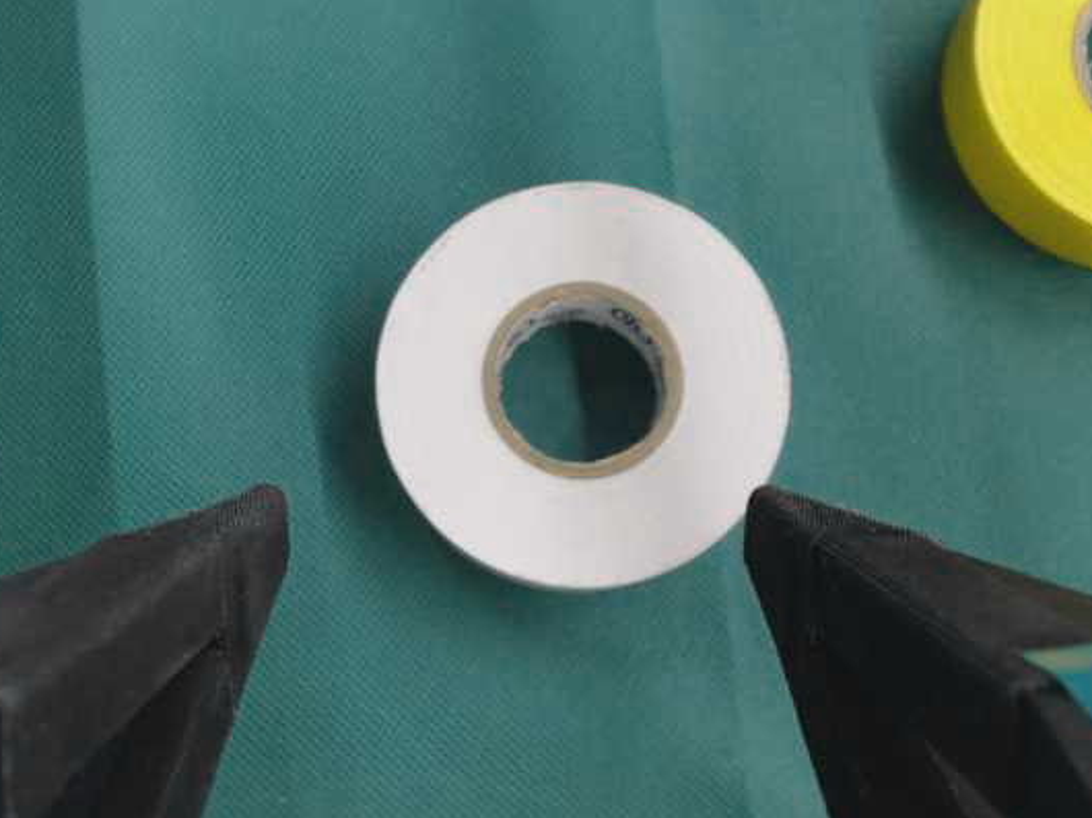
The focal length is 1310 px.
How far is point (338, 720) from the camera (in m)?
0.247
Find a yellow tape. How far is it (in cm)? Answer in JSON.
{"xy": [1058, 165], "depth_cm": 24.6}
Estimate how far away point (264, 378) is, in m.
0.257
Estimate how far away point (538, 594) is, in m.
0.251
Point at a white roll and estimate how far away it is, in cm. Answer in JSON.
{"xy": [617, 258], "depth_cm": 24.3}
